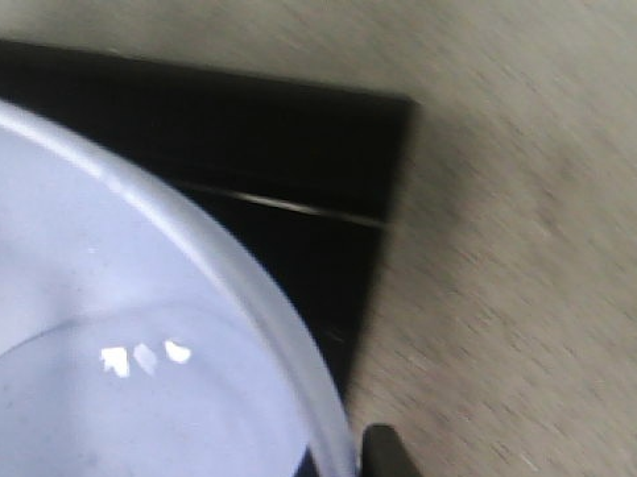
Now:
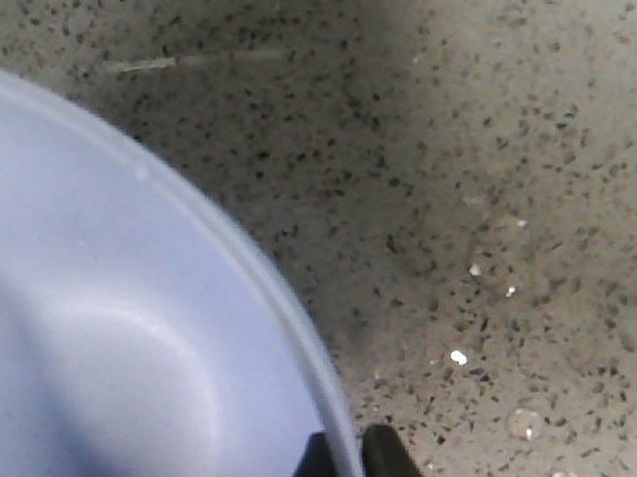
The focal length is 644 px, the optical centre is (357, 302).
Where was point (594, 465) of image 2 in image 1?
out of view
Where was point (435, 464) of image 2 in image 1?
out of view
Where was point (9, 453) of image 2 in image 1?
out of view
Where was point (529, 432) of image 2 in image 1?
out of view
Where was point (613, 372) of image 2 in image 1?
out of view
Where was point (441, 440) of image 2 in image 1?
out of view
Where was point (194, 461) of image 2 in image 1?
out of view
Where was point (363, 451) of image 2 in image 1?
on the gripper
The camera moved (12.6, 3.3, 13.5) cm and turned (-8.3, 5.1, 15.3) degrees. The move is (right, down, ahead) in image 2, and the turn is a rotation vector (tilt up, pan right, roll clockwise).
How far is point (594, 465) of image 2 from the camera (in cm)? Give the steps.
Match in image 1: out of view, so can't triangulate
Depth: about 14.9 cm
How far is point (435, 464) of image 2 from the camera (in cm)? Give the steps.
Match in image 1: out of view, so can't triangulate
Depth: about 15.6 cm
